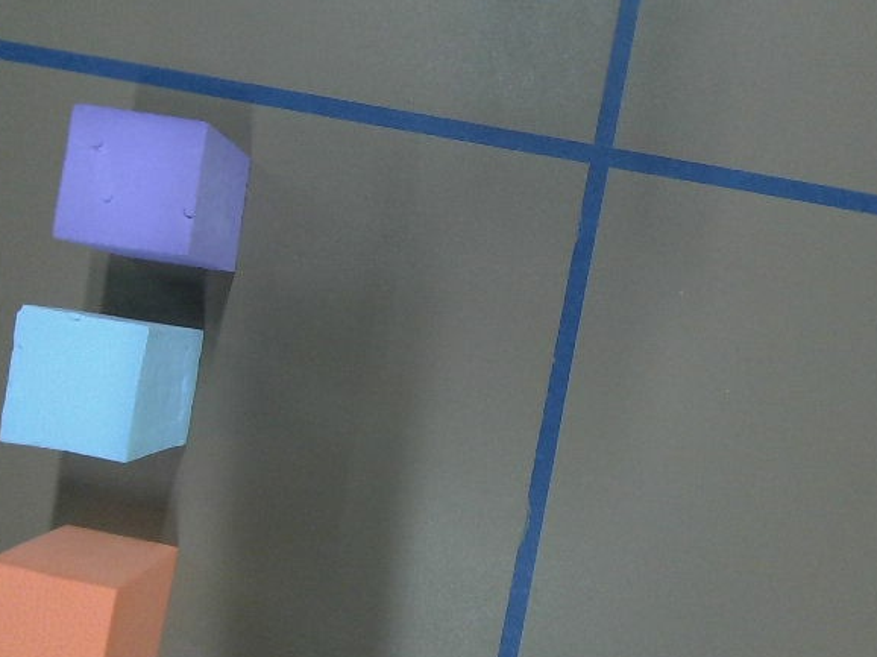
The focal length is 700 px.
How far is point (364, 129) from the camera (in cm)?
36.7
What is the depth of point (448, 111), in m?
0.367
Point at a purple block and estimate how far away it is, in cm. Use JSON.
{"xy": [154, 184], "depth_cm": 30.7}
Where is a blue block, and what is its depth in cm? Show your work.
Pixel: (100, 384)
Edge pixels: (9, 372), (191, 400)
Size in pixels = sqrt((191 - 9)**2 + (400 - 372)**2) = 184 px
Physical size ~ 8.3 cm
Depth = focal length * physical size / size in pixels = 700 * 8.3 / 184 = 31.6 cm
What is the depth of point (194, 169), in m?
0.307
